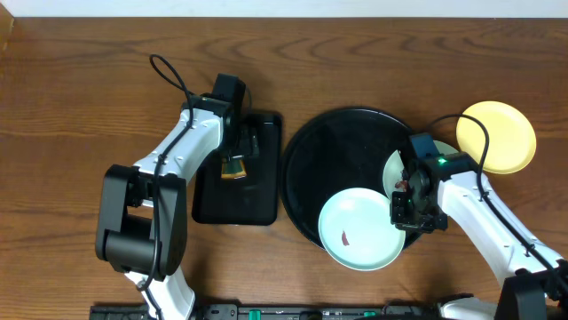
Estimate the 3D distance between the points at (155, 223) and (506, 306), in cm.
40.1
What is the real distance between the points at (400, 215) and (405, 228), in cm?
2.8
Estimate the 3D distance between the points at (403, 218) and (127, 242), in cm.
49.1
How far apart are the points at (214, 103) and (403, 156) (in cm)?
34.0
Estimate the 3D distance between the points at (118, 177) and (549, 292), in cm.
51.1
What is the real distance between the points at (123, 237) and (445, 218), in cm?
55.9
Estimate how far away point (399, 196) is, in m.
0.77
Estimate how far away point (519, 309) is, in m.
0.41
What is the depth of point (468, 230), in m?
0.54
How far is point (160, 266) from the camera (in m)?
0.48
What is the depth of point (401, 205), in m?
0.77
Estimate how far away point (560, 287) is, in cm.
45.6
